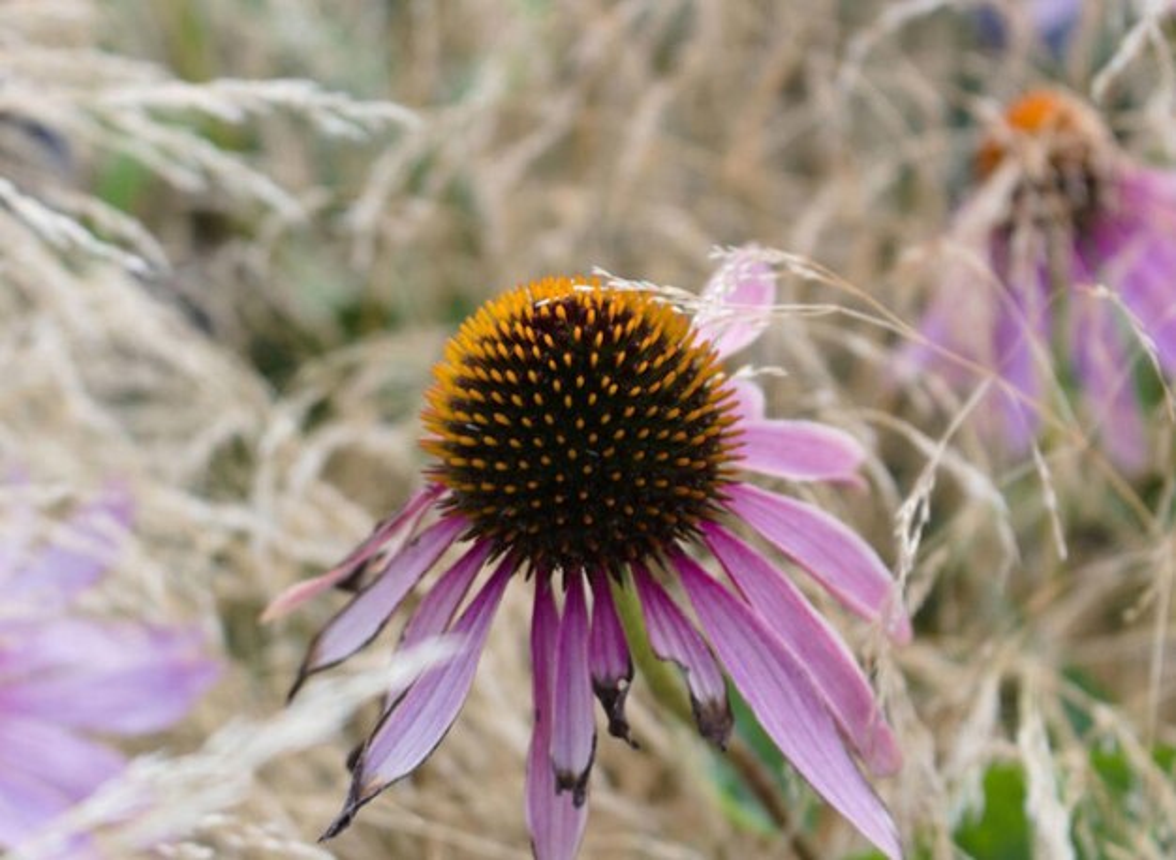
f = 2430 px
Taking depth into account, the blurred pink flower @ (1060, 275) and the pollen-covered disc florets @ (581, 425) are 17.2 cm apart.
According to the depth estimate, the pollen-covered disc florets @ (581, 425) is 26.7 cm from the camera.
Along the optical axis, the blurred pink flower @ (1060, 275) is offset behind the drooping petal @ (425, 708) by 16.2 cm.
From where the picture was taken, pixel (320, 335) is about 50.6 cm away.
